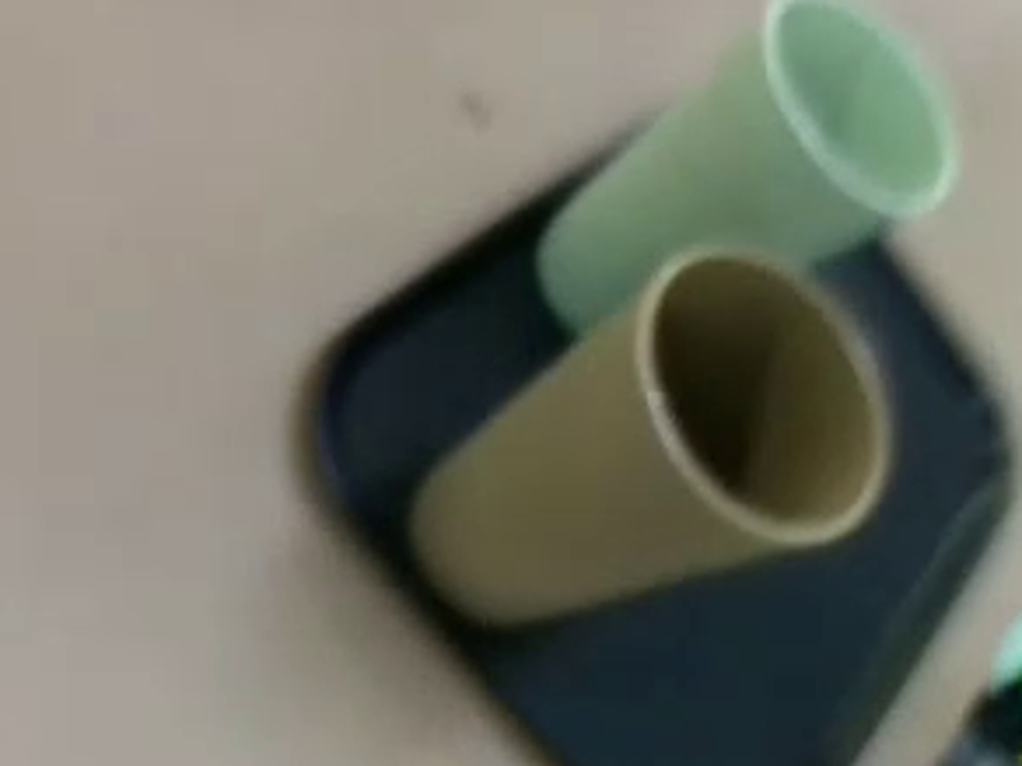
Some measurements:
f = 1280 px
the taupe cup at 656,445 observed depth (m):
0.315
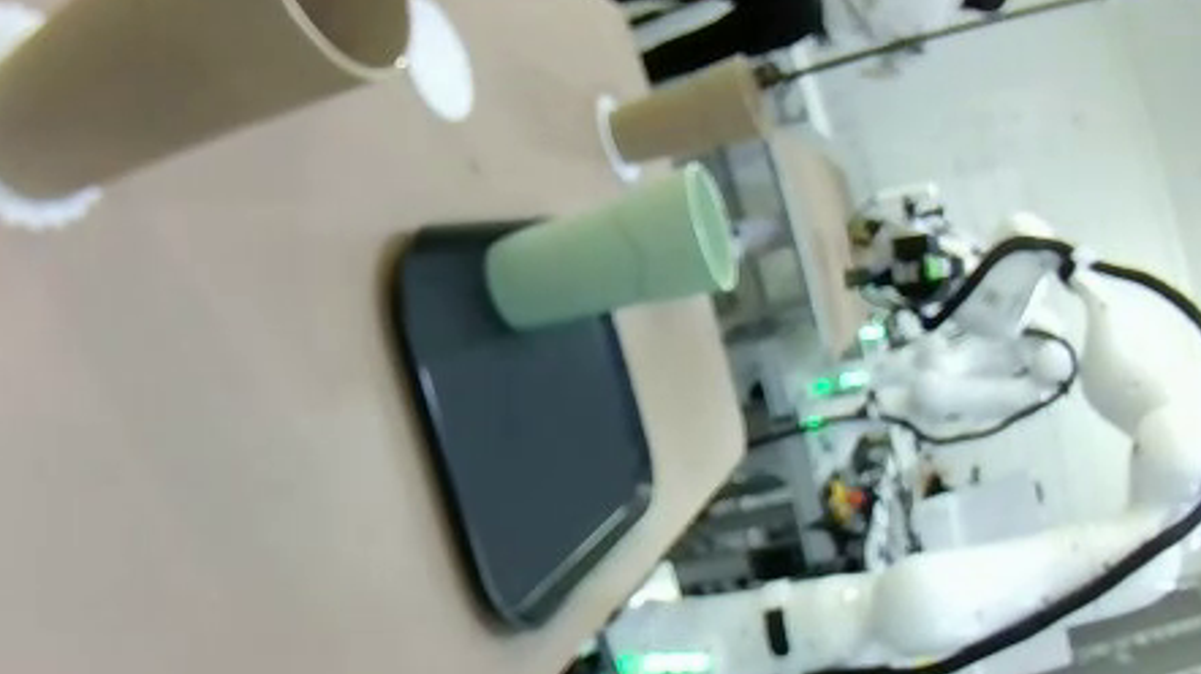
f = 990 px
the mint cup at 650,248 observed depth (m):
0.636
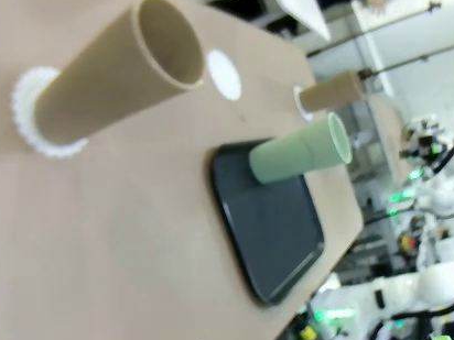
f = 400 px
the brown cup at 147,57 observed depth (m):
0.257
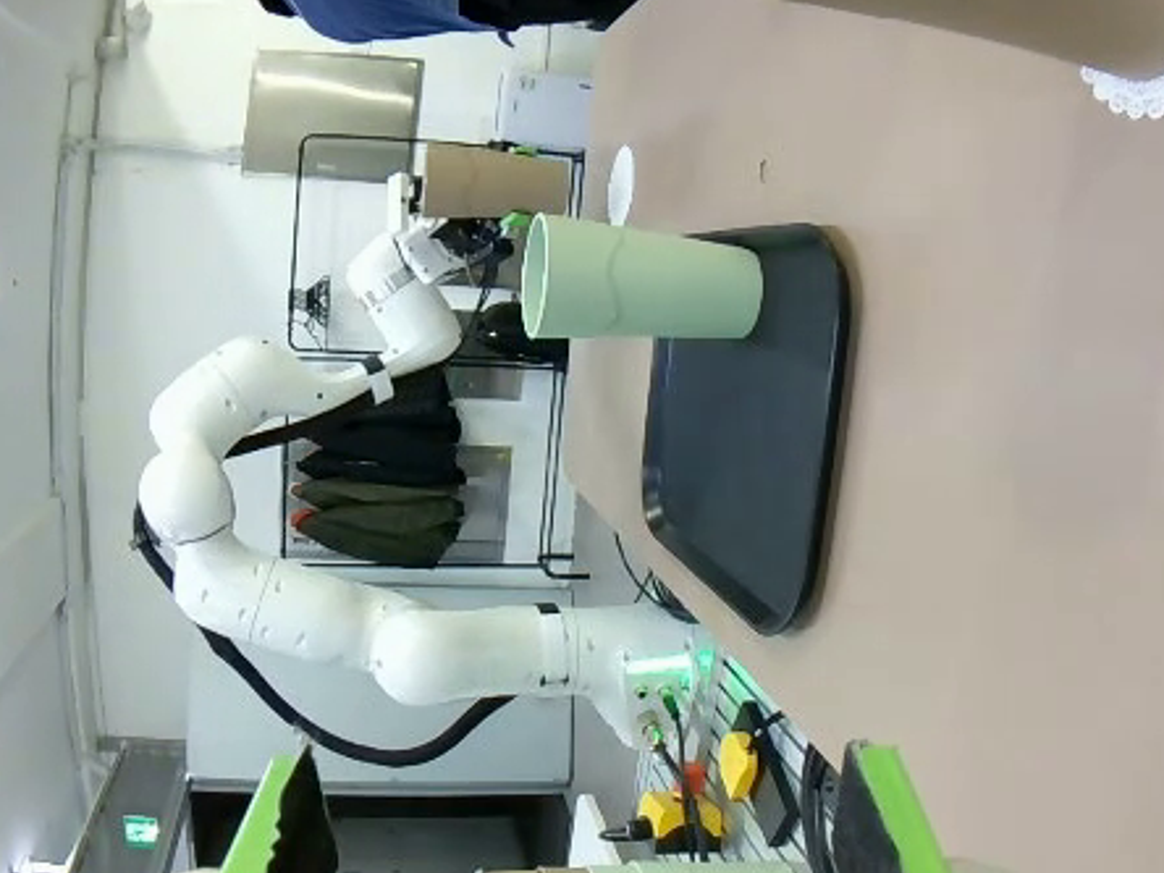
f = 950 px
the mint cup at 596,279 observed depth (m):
0.605
